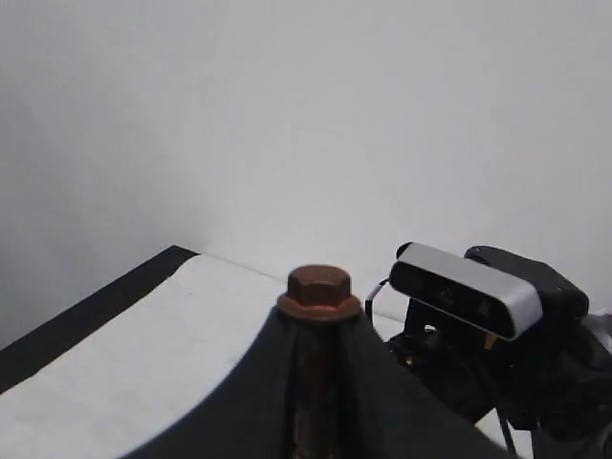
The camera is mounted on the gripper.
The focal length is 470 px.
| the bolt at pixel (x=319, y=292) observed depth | 107mm |
